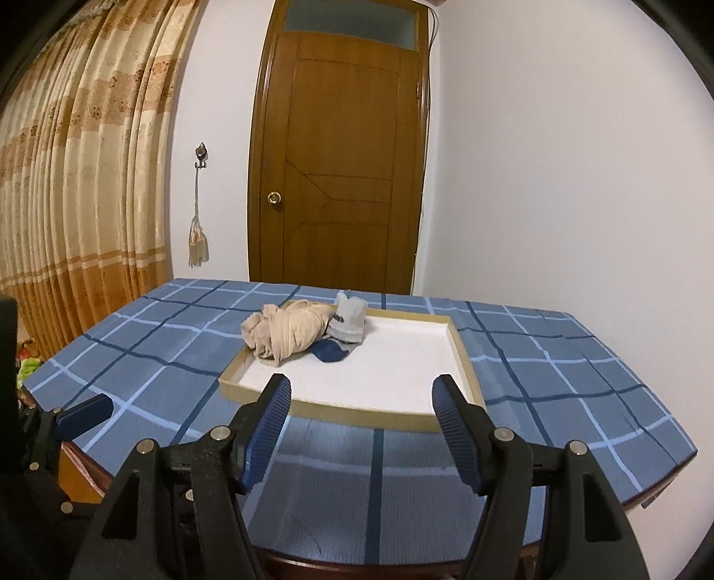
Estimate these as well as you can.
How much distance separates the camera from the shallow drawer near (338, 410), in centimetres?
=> 26.8 centimetres from the camera.
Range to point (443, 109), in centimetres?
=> Maybe 114.8 centimetres.
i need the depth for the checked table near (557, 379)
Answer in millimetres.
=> Approximately 350 millimetres.
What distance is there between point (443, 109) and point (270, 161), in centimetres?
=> Just about 95.1 centimetres.
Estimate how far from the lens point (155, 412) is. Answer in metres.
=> About 0.240 metres from the camera.
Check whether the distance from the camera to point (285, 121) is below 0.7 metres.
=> no
